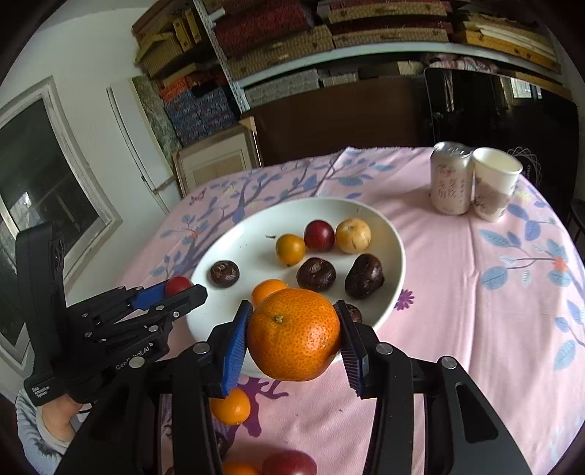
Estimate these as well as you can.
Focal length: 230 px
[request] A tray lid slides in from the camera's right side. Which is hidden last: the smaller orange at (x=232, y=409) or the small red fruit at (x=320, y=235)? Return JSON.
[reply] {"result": "the smaller orange"}
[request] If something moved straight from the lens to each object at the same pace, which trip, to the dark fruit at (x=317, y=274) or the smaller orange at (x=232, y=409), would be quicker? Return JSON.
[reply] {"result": "the smaller orange"}
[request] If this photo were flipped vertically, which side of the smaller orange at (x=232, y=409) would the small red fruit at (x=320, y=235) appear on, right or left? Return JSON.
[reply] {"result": "right"}
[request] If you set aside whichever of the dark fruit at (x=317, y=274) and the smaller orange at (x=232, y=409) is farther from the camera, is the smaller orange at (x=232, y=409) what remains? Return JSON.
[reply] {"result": "yes"}
